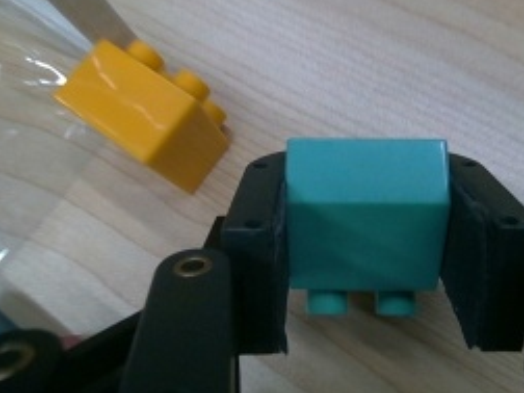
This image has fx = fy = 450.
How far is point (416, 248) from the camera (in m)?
0.082
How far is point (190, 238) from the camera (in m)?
0.126
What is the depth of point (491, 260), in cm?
6.8
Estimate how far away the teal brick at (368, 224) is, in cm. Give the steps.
Real size ≈ 2.8 cm
Edge pixels: (368, 140), (368, 290)
Apparent size = 290 - 140 = 150 px
Depth = focal length × real size / apparent size = 450 × 2.8 / 150 = 8.4 cm
